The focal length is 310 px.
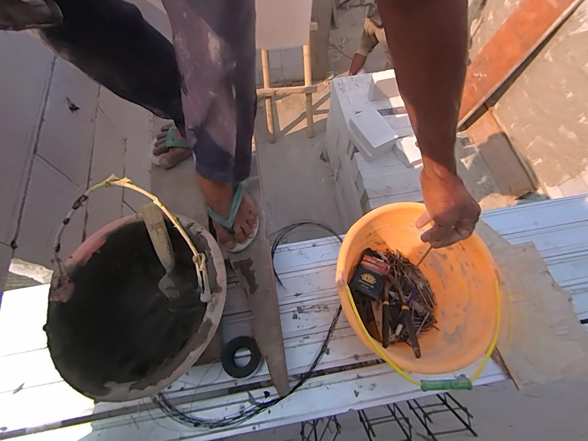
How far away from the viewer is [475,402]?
110.0cm

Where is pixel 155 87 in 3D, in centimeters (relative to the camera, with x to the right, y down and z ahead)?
(-26.7, -25.5, 58.7)

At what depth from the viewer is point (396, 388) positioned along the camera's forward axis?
0.645m

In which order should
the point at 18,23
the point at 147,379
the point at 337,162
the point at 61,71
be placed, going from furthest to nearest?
the point at 337,162 > the point at 61,71 > the point at 147,379 > the point at 18,23

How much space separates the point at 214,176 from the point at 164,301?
277 millimetres

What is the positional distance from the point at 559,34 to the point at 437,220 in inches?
99.48

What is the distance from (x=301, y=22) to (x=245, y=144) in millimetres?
564

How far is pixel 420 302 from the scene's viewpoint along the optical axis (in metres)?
0.686

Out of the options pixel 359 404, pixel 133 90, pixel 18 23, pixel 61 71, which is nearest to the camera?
pixel 18 23

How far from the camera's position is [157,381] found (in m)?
0.437

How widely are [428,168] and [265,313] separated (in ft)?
1.399

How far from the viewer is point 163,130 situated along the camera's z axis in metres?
0.825

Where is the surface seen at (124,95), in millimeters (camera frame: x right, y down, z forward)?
(-318, -235, 573)

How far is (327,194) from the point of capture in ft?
8.913

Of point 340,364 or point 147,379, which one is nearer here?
point 147,379

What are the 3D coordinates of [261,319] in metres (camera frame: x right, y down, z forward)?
(-0.068, 0.209, 0.644)

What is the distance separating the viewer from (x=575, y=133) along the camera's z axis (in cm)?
200.6

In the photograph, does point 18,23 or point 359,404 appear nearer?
point 18,23

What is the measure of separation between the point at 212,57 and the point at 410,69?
25.9 cm

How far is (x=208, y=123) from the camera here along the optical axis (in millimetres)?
543

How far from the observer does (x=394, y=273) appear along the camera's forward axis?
28.08 inches

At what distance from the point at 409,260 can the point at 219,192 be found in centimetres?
47.9

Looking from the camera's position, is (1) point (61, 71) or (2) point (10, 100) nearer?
(2) point (10, 100)
